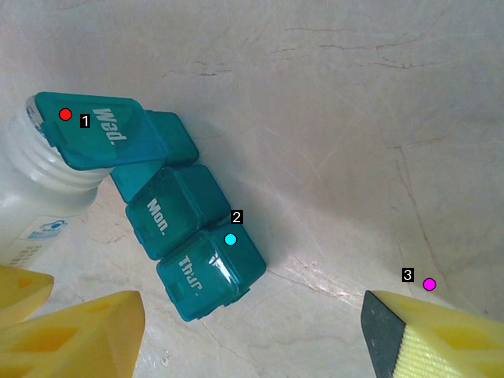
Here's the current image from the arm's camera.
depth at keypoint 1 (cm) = 10
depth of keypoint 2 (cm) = 12
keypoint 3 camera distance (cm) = 10
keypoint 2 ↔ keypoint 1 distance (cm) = 7
